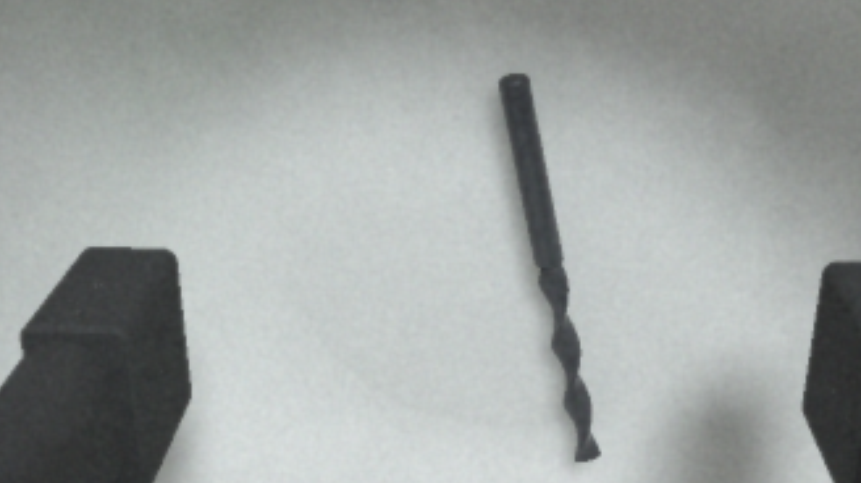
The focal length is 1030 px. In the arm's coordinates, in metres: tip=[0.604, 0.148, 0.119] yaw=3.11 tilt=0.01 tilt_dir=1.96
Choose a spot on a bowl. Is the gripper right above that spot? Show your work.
Bowl: pixel (350, 224)
Spot straight below the gripper: (496, 228)
Gap right in the image: about -0.020 m
Gap up in the image: about -0.001 m
Image right, in the arm's axes = (cos(yaw), sin(yaw)) = (cos(3.11), sin(3.11)) = (-1.000, 0.032)
Image up, in the arm's axes = (-sin(yaw), cos(yaw)) = (-0.032, -1.000)
Move = gap right * image right + gap up * image up = -0.020 * (-1.000, 0.032) + (-0.001) * (-0.032, -1.000) = (0.020, 0.000) m
Goal = tip + move = (0.604, 0.148) + (0.020, 0.000) = (0.624, 0.148) m
Length of the move = sqrt(0.020^2 + 0.000^2) = 0.02000 m
Lined up (within 0.02 m)? 0.02000 >= 0.02, so no
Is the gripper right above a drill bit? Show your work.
Drill bit: pixel (547, 248)
Spot straight below the gripper: (496, 228)
Gap right in the image: about 0.007 m
Gap up in the image: about -0.001 m
Image right, in the arm's axes = (cos(yaw), sin(yaw)) = (cos(3.11), sin(3.11)) = (-1.000, 0.032)
Image up, in the arm's axes = (-sin(yaw), cos(yaw)) = (-0.032, -1.000)
Move = gap right * image right + gap up * image up = 0.007 * (-1.000, 0.032) + (-0.001) * (-0.032, -1.000) = (-0.007, 0.001) m
Goal = tip + move = (0.604, 0.148) + (-0.007, 0.001) = (0.597, 0.149) m
Length of the move = sqrt((-0.007)^2 + 0.001^2) = 0.007 m
Lined up (within 0.02 m)? 0.007 < 0.02, so yes
